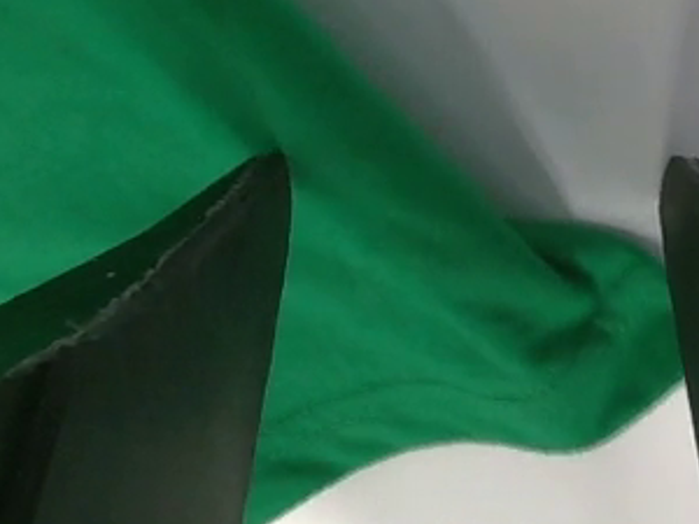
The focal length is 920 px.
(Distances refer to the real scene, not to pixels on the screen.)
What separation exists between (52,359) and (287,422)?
12.9 cm

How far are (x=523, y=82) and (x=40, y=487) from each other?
0.107m

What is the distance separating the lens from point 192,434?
11.0 cm

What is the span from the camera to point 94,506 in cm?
8.6

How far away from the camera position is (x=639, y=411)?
7.14 inches

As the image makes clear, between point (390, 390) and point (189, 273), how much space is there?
9.5 cm

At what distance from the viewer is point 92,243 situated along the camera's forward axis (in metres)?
0.183

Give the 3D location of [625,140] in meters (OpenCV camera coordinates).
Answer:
(0.049, -0.022, 0.155)

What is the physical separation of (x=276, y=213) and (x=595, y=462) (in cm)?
10.4

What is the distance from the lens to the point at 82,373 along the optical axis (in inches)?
3.26

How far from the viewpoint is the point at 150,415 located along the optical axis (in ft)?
0.320

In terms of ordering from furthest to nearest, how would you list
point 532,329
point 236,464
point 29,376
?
1. point 532,329
2. point 236,464
3. point 29,376

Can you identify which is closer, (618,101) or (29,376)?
(29,376)

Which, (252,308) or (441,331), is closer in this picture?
(252,308)

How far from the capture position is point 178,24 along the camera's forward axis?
0.150 meters

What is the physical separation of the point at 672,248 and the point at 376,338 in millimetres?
66

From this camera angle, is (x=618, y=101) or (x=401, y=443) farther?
(x=401, y=443)

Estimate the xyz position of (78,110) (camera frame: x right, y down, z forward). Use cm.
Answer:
(-4.8, -2.7, 16.4)

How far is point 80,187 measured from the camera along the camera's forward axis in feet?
0.575

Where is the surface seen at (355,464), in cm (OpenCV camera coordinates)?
(0.1, 4.7, 21.2)

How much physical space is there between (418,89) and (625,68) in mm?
37

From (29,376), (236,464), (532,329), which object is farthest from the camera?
(532,329)

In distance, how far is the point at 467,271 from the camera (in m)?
0.168
